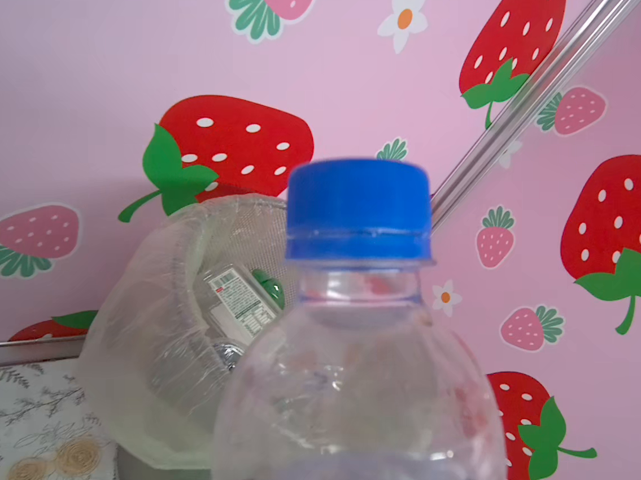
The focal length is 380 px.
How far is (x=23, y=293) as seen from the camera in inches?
16.97

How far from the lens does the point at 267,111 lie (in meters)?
0.42

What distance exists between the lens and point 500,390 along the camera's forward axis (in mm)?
580

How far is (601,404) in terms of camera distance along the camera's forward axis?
47.6cm

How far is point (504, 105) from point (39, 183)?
605 mm

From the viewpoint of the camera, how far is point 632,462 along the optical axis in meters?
0.45

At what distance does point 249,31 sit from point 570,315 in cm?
53.4

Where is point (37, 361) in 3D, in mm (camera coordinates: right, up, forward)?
(-320, -134, 466)

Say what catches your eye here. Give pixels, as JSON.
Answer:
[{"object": "blue-capped bottle", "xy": [358, 397]}]

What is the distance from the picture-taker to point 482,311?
61.0 centimetres

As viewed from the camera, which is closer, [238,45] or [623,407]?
[238,45]

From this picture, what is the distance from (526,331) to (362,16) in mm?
473

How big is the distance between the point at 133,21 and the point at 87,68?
5.1 centimetres

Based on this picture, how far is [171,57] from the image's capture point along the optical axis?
34.4 centimetres

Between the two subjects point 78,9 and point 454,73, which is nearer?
point 78,9

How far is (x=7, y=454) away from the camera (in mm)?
385

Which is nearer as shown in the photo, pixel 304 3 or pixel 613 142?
pixel 304 3

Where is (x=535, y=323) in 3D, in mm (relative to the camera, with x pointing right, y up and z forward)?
(338, -124, 550)
